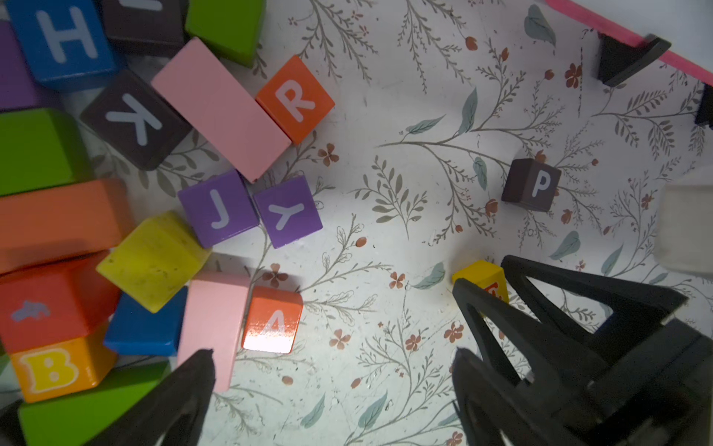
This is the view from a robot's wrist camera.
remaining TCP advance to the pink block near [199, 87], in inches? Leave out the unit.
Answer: 2.7
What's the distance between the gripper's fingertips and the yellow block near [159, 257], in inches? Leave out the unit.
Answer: 3.5
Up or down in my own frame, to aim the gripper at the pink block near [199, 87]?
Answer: up
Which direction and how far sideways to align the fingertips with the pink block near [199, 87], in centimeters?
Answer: left by 6.5
